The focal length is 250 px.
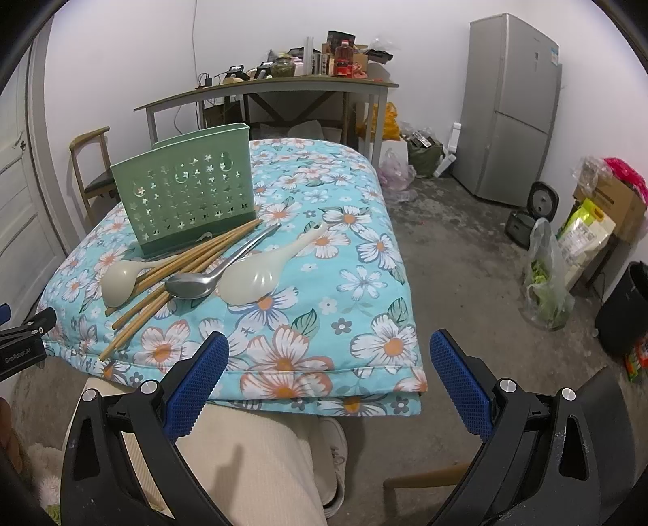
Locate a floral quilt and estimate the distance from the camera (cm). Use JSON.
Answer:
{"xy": [356, 259], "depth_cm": 29.1}

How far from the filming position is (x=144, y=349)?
187 millimetres

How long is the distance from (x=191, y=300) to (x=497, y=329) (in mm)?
1024

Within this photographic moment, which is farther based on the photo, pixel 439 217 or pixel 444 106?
pixel 444 106

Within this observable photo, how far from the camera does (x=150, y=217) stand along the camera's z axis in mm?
263

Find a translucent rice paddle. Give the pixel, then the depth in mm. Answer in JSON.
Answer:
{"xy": [259, 271], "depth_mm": 268}

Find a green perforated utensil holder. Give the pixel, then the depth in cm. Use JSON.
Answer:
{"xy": [188, 198], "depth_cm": 27.9}

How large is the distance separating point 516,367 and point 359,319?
0.858m

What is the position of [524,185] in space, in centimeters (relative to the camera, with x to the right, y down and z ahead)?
(165.7, -69.1, 157.4)

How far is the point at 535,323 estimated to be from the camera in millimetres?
819

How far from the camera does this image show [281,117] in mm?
1691

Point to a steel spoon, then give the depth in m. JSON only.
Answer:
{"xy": [211, 275], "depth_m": 0.260}

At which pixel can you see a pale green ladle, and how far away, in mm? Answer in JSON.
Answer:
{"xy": [120, 279], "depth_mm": 210}

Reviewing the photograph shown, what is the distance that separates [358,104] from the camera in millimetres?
1792

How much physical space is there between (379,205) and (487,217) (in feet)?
5.137

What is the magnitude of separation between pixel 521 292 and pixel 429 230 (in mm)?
628

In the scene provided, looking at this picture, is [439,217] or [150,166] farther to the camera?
[439,217]

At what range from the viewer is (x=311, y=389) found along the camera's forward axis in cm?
20.1

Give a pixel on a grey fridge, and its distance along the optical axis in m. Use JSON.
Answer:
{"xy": [510, 109], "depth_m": 1.192}

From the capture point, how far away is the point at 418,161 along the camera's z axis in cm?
179.8

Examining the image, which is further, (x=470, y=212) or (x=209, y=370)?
(x=470, y=212)

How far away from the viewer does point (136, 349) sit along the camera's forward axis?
18.5 cm

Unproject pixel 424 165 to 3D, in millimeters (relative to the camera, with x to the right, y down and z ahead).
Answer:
(774, -838, 1847)
